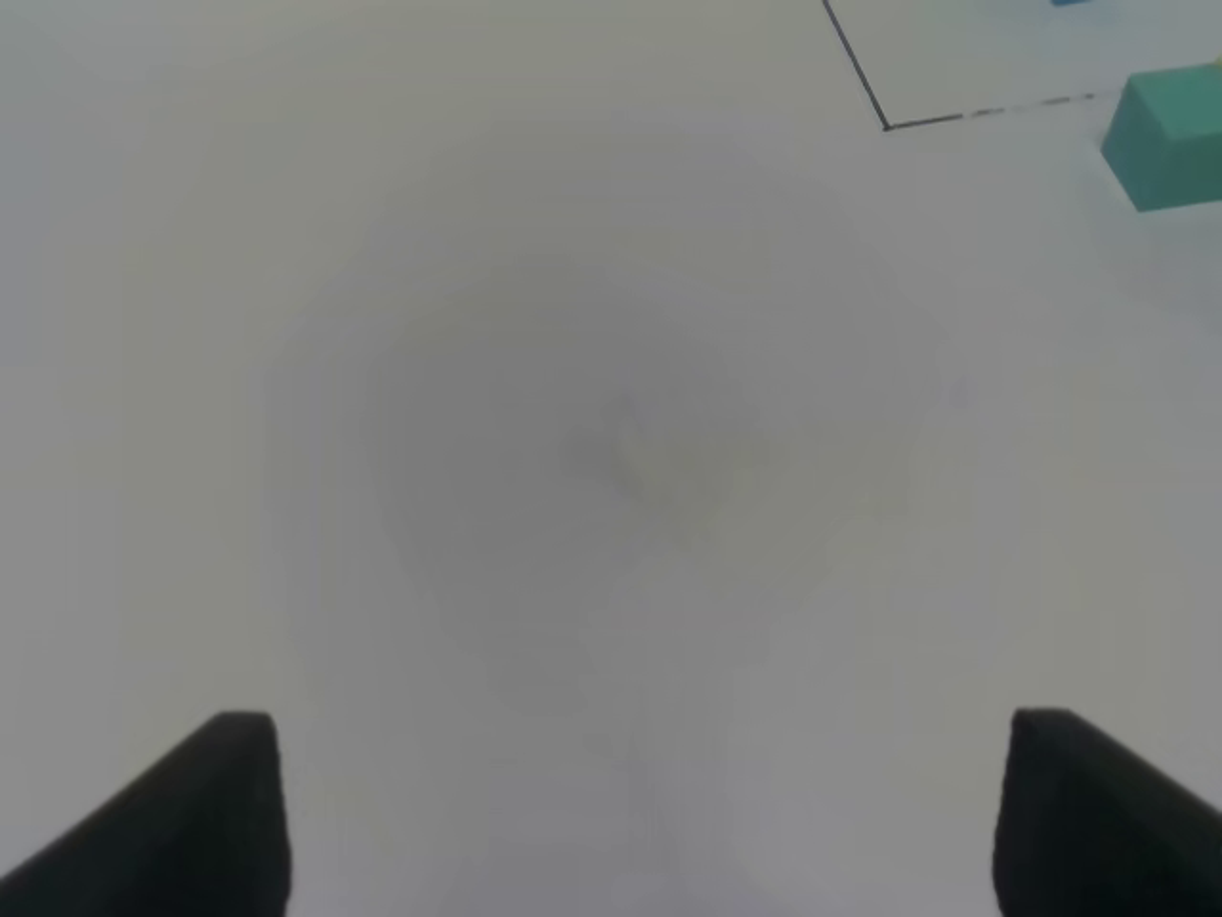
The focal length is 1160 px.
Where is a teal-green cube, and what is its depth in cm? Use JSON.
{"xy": [1169, 136], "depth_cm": 46.1}
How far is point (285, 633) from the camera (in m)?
0.389
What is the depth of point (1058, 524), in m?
0.398
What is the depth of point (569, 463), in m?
0.423
